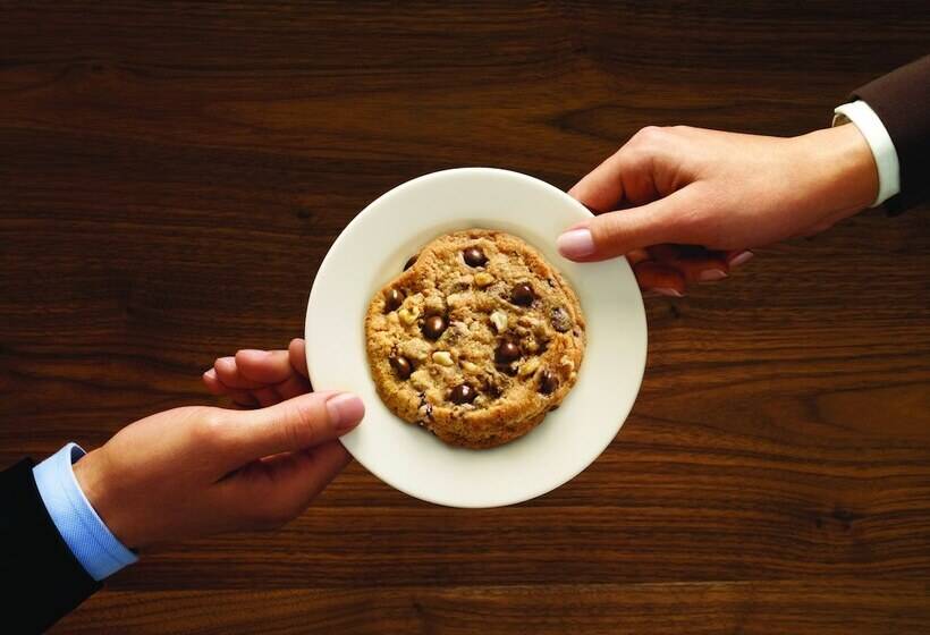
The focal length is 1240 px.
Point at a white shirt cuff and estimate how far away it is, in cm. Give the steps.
Pixel: (874, 144)
Endpoints: (853, 101), (896, 193)
Apparent size = √((896 − 853)² + (193 − 101)²) = 102 px
Actual size ≈ 5.0 cm
Distance = focal length × actual size ÷ apparent size = 1240 × 5.0 ÷ 102 = 60.8 cm
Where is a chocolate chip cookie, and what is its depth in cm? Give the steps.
Pixel: (474, 338)
Endpoints: (379, 395), (567, 286)
Apparent size = √((567 − 379)² + (395 − 286)²) = 217 px
Actual size ≈ 10.4 cm
Distance = focal length × actual size ÷ apparent size = 1240 × 10.4 ÷ 217 = 59.4 cm
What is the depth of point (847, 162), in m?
0.607
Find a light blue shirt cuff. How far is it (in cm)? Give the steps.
Pixel: (78, 516)
Endpoints: (47, 458), (110, 575)
Apparent size = √((110 − 47)² + (575 − 458)²) = 133 px
Actual size ≈ 6.5 cm
Distance = focal length × actual size ÷ apparent size = 1240 × 6.5 ÷ 133 = 60.6 cm
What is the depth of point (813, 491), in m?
0.746
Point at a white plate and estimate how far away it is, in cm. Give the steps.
Pixel: (388, 256)
Endpoints: (374, 202), (575, 474)
Apparent size = √((575 − 374)² + (474 − 202)²) = 338 px
Actual size ≈ 16.0 cm
Distance = focal length × actual size ÷ apparent size = 1240 × 16.0 ÷ 338 = 58.7 cm
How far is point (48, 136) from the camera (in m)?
0.736
